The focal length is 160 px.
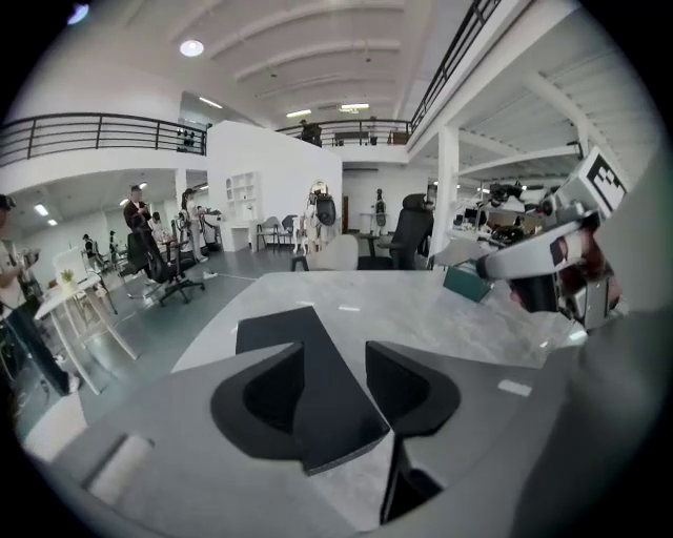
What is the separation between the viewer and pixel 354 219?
560.1 centimetres

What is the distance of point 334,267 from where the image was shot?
1172 mm

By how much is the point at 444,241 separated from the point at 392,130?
408.0cm

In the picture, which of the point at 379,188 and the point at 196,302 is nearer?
the point at 196,302

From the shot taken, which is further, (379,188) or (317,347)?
(379,188)

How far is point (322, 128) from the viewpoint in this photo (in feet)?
13.981

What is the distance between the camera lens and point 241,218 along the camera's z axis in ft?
12.057

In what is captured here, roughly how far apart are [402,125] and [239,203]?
5331 mm

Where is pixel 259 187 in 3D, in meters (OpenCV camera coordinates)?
(-1.870, -1.890, 3.414)

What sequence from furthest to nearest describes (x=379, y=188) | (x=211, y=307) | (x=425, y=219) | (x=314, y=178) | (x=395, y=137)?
(x=379, y=188) → (x=395, y=137) → (x=314, y=178) → (x=211, y=307) → (x=425, y=219)

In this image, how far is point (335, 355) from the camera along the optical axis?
17.9 cm

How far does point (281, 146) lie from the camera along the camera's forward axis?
3.044 metres

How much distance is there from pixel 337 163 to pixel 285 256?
2328 millimetres

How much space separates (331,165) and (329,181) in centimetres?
35.7

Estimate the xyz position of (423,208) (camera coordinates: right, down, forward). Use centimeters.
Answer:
(76.1, -50.0, 125.3)

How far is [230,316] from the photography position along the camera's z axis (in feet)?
1.210

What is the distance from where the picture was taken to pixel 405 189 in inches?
197.81

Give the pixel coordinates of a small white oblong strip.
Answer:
[118,470]
